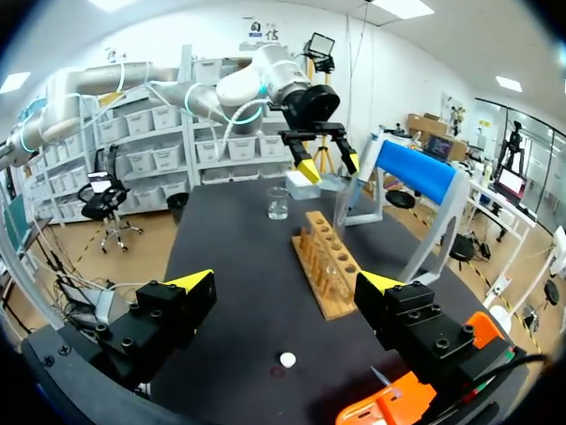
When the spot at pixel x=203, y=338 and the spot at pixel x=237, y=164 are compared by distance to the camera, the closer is the spot at pixel x=203, y=338.
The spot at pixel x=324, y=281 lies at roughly 14.8 inches from the camera.
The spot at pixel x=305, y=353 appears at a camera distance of 10.2 inches.
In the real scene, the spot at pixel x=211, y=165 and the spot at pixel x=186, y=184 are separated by 14.8 inches, point to point.
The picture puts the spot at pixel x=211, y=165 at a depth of 75.1 inches.
